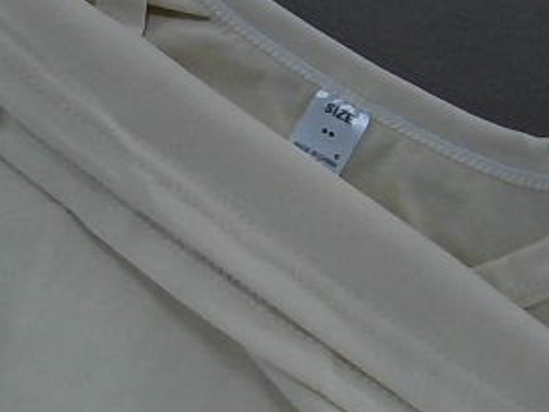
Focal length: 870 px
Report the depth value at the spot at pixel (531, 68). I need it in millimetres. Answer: Approx. 288 millimetres
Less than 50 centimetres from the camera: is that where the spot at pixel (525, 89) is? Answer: Yes
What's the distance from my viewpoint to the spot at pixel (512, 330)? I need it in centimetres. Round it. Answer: Approx. 27 centimetres
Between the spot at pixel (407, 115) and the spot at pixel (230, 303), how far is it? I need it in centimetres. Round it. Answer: Approx. 8 centimetres
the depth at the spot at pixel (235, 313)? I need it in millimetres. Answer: Approx. 291 millimetres
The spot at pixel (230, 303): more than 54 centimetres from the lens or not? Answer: No
